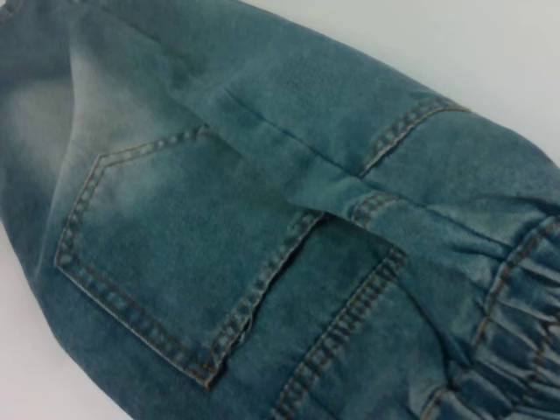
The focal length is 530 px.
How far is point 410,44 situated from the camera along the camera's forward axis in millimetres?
310

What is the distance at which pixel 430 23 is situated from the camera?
1.022 feet

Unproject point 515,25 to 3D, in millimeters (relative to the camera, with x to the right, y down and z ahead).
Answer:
(126, -102, 293)

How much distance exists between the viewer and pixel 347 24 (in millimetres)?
331

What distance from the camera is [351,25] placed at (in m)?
0.330

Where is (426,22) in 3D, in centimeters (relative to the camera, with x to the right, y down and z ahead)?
(8.2, -11.1, 31.3)

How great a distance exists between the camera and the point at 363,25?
327 millimetres

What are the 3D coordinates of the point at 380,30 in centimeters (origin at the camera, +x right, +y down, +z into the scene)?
(5.7, -10.9, 32.1)

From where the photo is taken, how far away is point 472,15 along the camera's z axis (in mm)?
305

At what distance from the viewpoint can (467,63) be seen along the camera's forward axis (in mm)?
293

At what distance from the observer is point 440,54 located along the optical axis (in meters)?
0.300

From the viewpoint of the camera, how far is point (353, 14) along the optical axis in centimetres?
33.3
